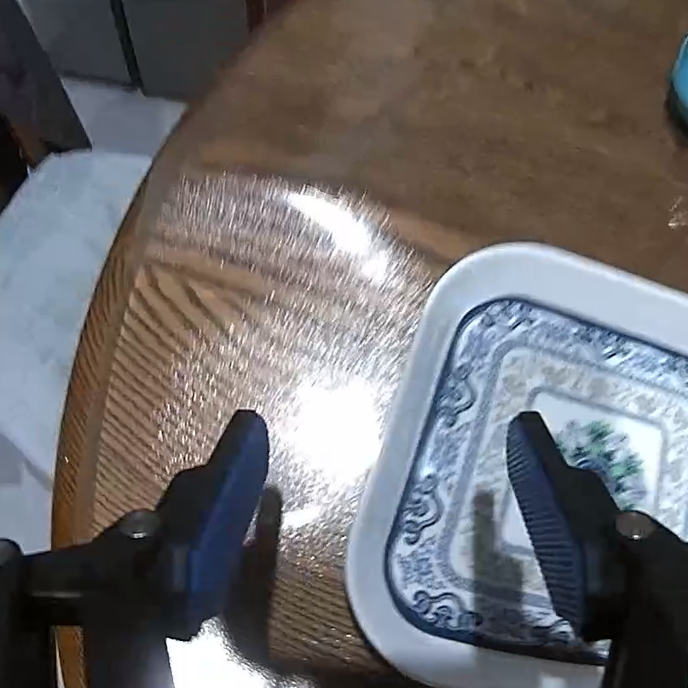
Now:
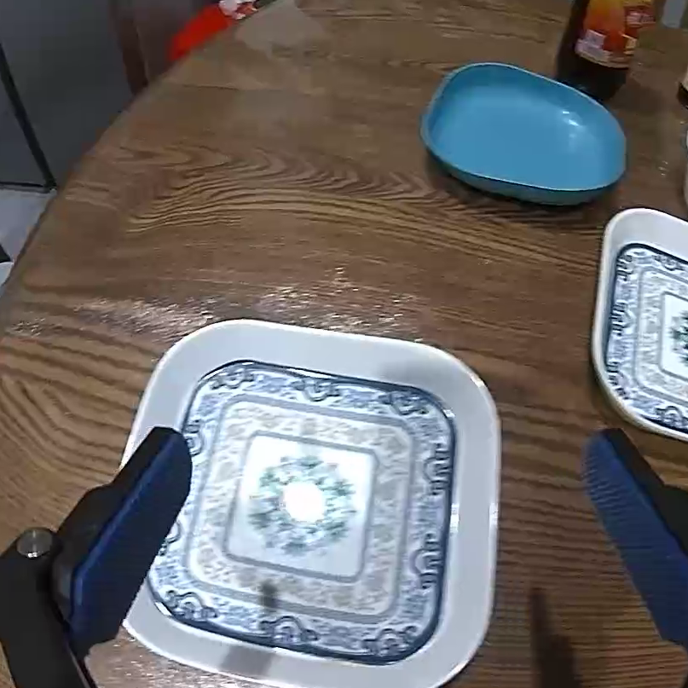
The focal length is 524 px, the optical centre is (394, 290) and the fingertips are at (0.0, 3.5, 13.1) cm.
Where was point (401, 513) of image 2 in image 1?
[686, 497]
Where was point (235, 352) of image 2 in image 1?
[513, 286]
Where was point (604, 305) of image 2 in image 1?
out of view
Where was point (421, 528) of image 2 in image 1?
out of view
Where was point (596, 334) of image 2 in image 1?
out of view
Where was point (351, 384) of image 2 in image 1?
[636, 343]
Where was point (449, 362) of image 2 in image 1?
out of view
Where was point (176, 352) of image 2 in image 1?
[448, 274]
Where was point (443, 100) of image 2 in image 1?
[686, 57]
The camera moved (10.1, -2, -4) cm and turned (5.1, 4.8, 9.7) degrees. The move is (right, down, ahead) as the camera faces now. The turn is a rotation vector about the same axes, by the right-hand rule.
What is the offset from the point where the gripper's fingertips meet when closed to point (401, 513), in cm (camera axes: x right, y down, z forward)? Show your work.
Match in image 1: (686, 497)
Lens distortion: too large to triangulate
Depth ≈ 19.9 cm
Right of the camera ≈ 0.3 cm
Down from the camera ≈ 9.1 cm
Offset = (right, down, depth) - fingertips = (0.3, 9.1, 19.9) - (0.0, 3.5, 13.1) = (0.3, 5.6, 6.8) cm
Would closing now pinch that exact spot? no
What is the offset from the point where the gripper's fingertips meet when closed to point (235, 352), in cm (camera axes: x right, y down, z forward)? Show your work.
Match in image 1: (513, 286)
Lens distortion: small
With the camera's turn undone = (513, 286) rotated by (-5.1, -4.8, -9.7) degrees = (470, 316)
Disparity in x = 470 - 235 = 235 px
Pixels from centre = 470 - 394 = 76 px
Depth = (focal length × move right - pixels from centre × move ahead) / disparity = (524 × 10.1 - 76 × (-4)) / 235 = (5292.4 - (-304)) / 235 = 5596.4 / 235 = 23.8 cm
Right of the camera ≈ -7.5 cm
Down from the camera ≈ 2.9 cm
Offset = (right, down, depth) - fingertips = (-7.5, 2.9, 23.8) - (0.0, 3.5, 13.1) = (-7.5, -0.6, 10.7) cm
Would closing now pinch that exact spot? no
